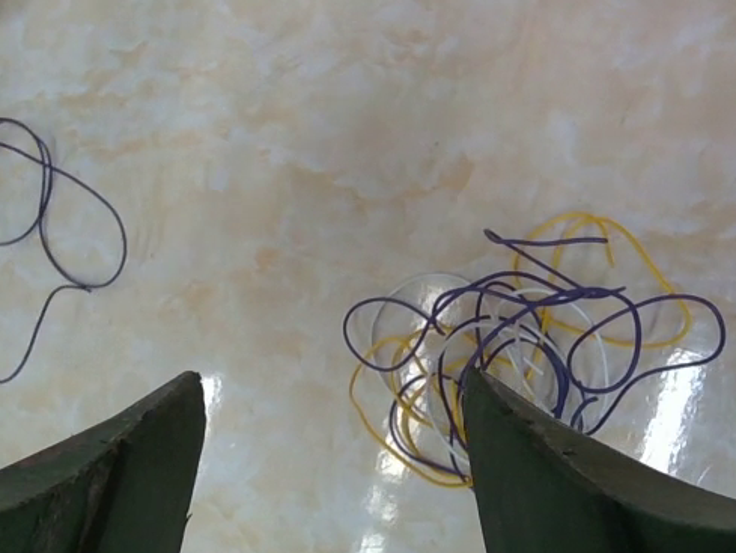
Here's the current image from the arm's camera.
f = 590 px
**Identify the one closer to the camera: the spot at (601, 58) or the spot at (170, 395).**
the spot at (170, 395)

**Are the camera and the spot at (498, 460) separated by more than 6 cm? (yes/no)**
yes

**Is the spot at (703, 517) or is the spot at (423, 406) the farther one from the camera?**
the spot at (423, 406)

